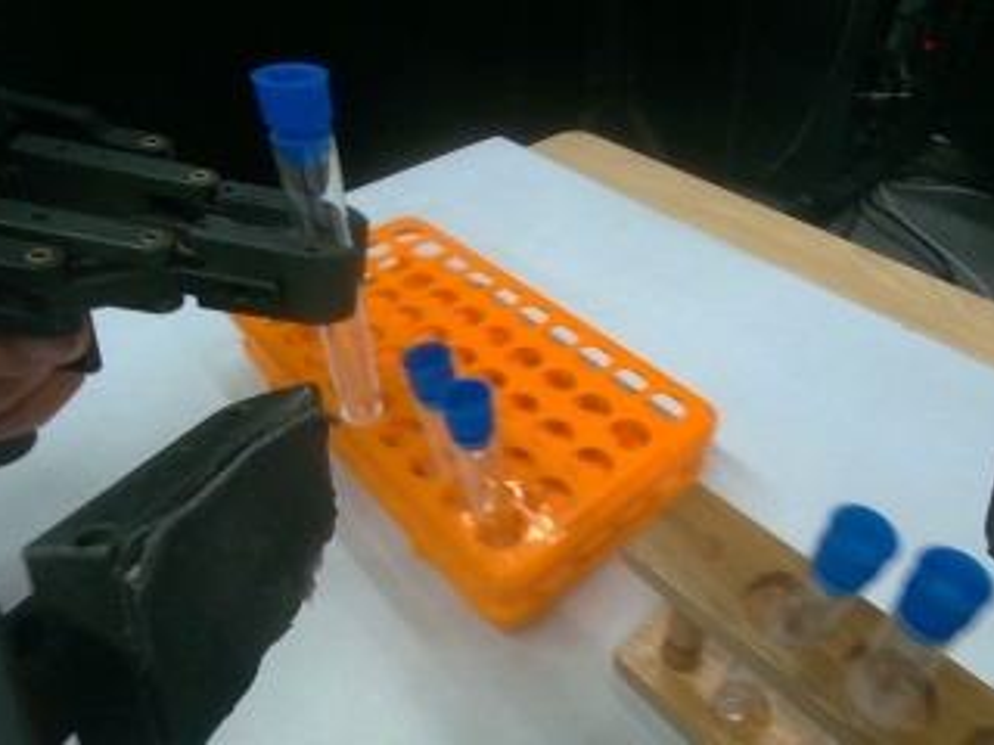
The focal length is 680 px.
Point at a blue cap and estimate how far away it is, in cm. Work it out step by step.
Location: (858, 544)
Edges: (833, 594), (873, 513)
Size in pixels = √((873 − 833)² + (594 − 513)²) = 90 px
Physical size ≈ 2.1 cm
Distance from the camera = focal length × physical size ÷ size in pixels = 680 × 2.1 ÷ 90 = 15.9 cm
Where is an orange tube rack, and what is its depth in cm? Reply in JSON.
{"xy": [607, 429], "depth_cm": 28.2}
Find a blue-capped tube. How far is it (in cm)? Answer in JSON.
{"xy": [467, 398], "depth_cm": 20.6}
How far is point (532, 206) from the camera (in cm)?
52.3
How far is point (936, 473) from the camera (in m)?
0.324
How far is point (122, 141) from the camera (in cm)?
19.4
